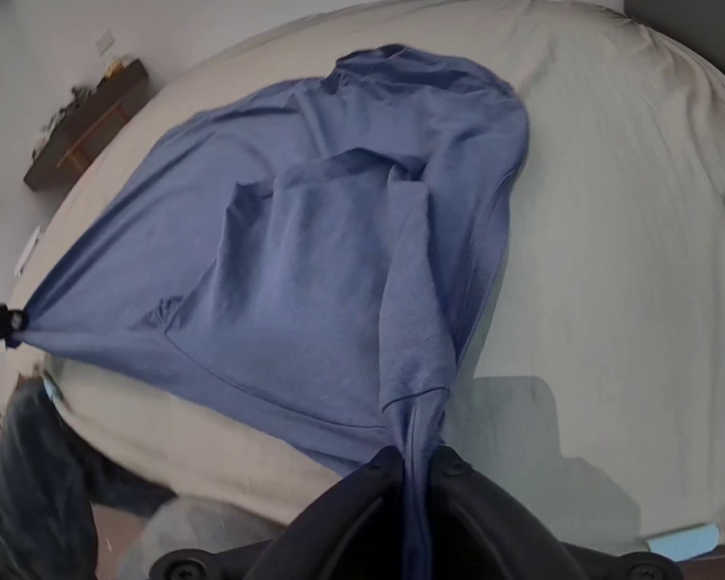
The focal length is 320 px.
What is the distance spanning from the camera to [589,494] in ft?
0.353

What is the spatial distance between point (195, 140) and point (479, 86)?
399 mm

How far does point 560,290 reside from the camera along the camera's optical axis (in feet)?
0.547

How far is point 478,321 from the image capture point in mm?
173

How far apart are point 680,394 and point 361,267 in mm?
216

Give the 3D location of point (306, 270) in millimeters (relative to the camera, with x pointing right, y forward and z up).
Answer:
(-38, 211, 13)

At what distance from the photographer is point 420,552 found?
75 millimetres

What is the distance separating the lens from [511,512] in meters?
0.057

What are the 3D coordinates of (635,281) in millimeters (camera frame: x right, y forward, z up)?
(175, 152, 10)

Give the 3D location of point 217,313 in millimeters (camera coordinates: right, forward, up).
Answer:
(-105, 215, -15)

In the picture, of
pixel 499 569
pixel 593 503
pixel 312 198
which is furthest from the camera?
pixel 312 198

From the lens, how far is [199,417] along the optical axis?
0.194 m

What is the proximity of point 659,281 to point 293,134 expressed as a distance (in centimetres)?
36.9

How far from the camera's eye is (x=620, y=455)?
110 mm

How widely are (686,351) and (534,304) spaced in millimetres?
110

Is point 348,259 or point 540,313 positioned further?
point 348,259

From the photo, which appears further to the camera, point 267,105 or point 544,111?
point 267,105

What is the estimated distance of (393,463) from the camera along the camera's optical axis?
90 mm

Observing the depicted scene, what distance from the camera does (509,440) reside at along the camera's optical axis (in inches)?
5.42

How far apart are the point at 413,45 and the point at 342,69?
0.218 m

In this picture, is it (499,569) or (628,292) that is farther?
(628,292)

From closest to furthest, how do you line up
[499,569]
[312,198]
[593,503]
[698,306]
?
[499,569], [593,503], [698,306], [312,198]

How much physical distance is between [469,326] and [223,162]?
0.342 m
